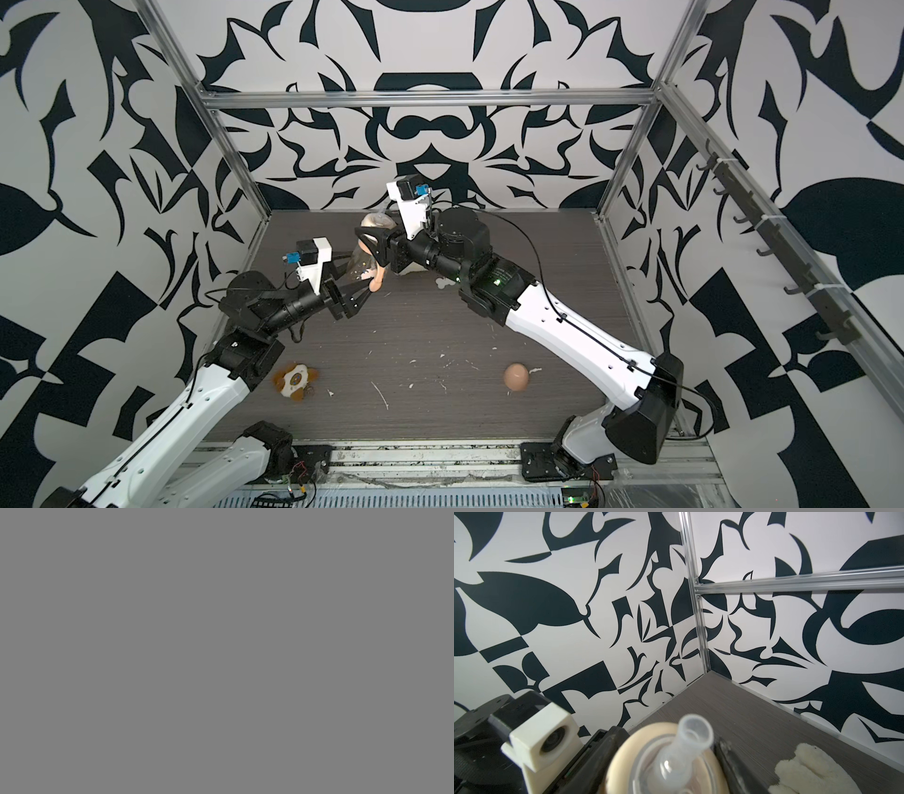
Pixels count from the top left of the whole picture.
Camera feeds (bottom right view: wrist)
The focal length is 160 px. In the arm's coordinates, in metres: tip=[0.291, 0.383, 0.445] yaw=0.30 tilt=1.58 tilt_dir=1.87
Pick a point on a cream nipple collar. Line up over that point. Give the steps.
Cream nipple collar: pixel (619, 763)
Where the gripper would land: (671, 744)
Gap right in the image ≈ -0.022 m
Gap up in the image ≈ -0.016 m
Image right, in the arm's axes = (cos(yaw), sin(yaw)) = (cos(0.30), sin(0.30)) = (0.955, 0.296)
Image up, in the arm's axes = (-sin(yaw), cos(yaw)) = (-0.296, 0.955)
Move = gap right × image right + gap up × image up = -0.022 × (0.955, 0.296) + (-0.016) × (-0.296, 0.955) = (-0.016, -0.022) m
New position = tip + move = (0.291, 0.383) + (-0.016, -0.022) = (0.275, 0.361) m
Length of the move = √((-0.016)² + (-0.022)²) = 0.027 m
Lined up before moving (within 0.02 m)? 0.027 ≥ 0.02, so no
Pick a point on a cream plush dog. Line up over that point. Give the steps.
Cream plush dog: pixel (819, 768)
Where the gripper would land: (671, 744)
Gap right in the image ≈ 0.223 m
Gap up in the image ≈ 0.128 m (as if seen from straight overhead; perspective puts the point's pixel below the landing spot)
Image right, in the arm's axes = (cos(yaw), sin(yaw)) = (cos(0.30), sin(0.30)) = (0.955, 0.296)
Image up, in the arm's axes = (-sin(yaw), cos(yaw)) = (-0.296, 0.955)
Move = gap right × image right + gap up × image up = 0.223 × (0.955, 0.296) + 0.128 × (-0.296, 0.955) = (0.175, 0.188) m
New position = tip + move = (0.291, 0.383) + (0.175, 0.188) = (0.466, 0.571) m
Length of the move = √(0.175² + 0.188²) = 0.257 m
Lined up before moving (within 0.02 m)? 0.257 ≥ 0.02, so no
